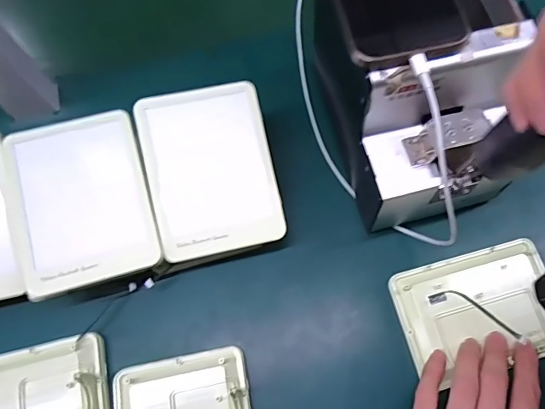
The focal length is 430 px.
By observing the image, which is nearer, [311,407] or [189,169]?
[311,407]

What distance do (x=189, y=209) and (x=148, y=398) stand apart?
148 millimetres

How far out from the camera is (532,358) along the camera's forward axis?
0.299 meters

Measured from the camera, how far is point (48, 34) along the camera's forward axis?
1.645 feet

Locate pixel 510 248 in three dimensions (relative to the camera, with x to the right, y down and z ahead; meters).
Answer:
(0.210, 0.039, 0.354)

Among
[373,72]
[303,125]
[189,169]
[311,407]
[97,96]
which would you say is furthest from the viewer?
[97,96]

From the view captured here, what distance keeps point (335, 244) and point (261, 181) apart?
3.43 inches

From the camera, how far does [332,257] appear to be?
378 mm

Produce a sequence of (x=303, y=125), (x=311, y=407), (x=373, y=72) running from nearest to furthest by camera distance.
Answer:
(x=373, y=72) → (x=311, y=407) → (x=303, y=125)

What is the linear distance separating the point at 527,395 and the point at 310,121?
0.301 meters

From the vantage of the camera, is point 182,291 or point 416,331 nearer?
point 416,331

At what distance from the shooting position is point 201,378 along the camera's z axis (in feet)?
1.102

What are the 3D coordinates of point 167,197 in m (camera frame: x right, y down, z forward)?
(-0.082, -0.005, 0.367)

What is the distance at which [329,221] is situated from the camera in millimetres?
391

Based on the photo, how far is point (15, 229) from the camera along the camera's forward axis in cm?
37.1

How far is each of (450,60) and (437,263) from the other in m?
0.170

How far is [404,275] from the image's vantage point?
35.6 cm

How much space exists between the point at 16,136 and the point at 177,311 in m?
0.191

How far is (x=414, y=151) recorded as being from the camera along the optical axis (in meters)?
0.324

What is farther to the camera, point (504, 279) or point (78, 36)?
point (78, 36)

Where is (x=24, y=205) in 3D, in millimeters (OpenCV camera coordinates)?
(-190, 2, 370)

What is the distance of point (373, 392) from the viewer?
330 millimetres

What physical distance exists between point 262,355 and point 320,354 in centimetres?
4.7
